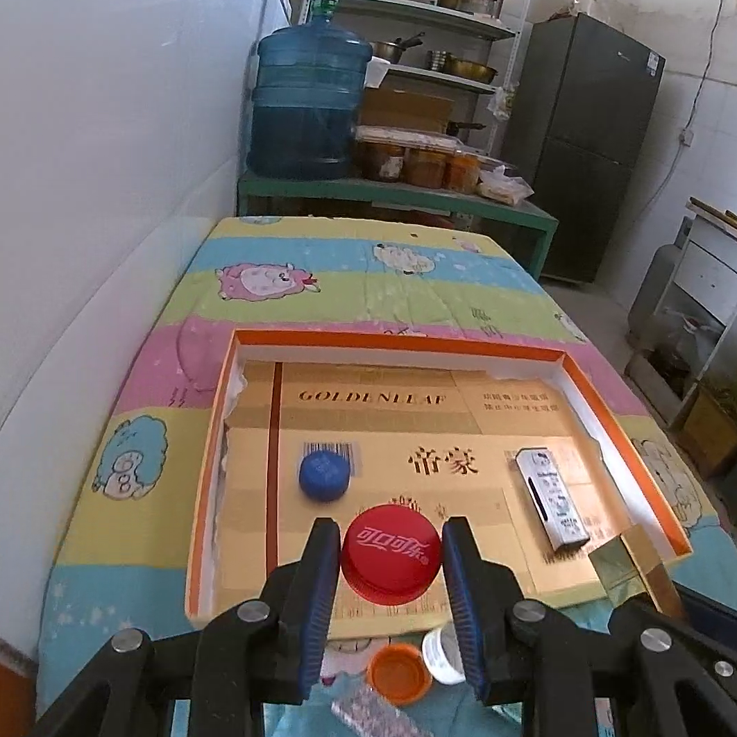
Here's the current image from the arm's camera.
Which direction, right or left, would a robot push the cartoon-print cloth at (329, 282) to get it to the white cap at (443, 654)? Right.
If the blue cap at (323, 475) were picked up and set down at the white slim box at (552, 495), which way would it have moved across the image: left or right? Right.
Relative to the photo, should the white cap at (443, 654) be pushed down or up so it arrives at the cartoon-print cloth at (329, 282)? Up.
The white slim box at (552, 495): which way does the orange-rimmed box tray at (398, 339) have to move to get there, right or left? Right.
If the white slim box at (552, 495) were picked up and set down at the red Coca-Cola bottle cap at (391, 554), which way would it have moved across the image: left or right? Left.
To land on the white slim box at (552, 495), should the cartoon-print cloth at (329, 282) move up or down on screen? Down.
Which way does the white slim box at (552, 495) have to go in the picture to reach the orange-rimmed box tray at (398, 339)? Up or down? Up.
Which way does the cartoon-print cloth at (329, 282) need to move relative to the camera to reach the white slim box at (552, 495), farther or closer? Closer.
